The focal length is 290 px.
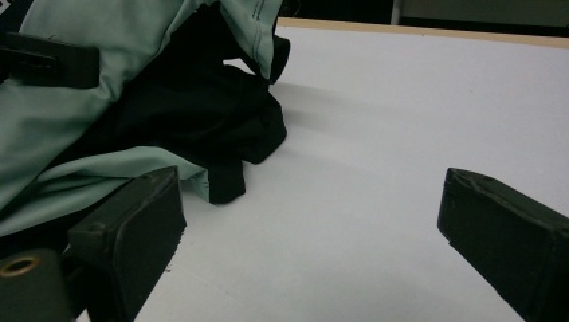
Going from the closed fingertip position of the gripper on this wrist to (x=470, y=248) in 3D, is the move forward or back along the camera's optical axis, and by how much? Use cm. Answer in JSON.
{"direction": "back", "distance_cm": 3.2}

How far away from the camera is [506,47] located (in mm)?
328

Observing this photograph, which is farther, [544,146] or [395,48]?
[395,48]

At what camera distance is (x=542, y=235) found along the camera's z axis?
5.9 cm

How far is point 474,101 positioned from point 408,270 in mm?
186

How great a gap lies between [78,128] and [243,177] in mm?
106

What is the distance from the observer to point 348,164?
0.717 feet

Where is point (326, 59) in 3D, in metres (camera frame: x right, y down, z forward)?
(0.051, -0.122, 0.351)

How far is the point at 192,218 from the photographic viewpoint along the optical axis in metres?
0.195

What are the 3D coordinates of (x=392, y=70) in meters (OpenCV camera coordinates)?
(0.118, -0.098, 0.315)

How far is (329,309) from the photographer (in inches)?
5.72

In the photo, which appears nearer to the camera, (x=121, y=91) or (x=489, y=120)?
(x=121, y=91)

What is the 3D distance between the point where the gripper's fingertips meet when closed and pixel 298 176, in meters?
0.102

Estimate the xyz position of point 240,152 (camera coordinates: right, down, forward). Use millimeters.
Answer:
(-32, -6, 218)

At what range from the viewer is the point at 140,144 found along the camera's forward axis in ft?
0.622

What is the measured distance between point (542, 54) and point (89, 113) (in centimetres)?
42.3

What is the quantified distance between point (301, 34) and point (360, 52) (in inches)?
4.20

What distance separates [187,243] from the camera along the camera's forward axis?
181mm

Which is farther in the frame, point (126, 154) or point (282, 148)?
point (282, 148)

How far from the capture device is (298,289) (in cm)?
15.4

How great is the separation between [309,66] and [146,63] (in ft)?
0.668

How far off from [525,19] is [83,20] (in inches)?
63.02

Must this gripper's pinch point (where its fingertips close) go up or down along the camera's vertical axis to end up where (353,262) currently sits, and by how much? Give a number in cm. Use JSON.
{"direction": "down", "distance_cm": 5.0}

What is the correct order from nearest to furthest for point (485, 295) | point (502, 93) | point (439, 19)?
point (485, 295)
point (502, 93)
point (439, 19)

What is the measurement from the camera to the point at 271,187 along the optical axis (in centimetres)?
20.9

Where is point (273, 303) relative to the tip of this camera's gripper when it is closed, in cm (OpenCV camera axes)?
(-1.4, 6.7, 3.8)

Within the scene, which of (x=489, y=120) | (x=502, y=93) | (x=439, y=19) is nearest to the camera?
(x=489, y=120)
